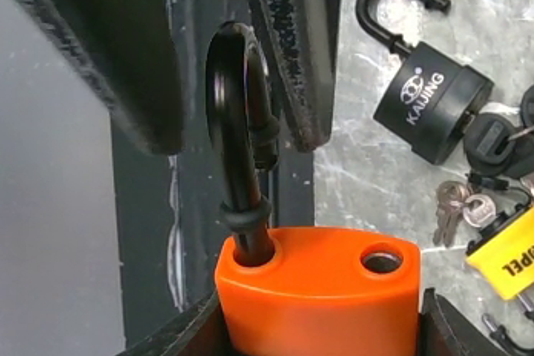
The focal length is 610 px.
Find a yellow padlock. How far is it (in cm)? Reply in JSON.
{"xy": [516, 249], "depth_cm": 32.9}
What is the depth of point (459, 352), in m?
0.103
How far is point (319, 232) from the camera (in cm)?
12.7
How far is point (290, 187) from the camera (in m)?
0.411
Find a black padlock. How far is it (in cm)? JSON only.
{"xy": [431, 98], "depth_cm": 33.8}
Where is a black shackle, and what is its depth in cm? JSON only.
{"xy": [244, 126], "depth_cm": 10.3}
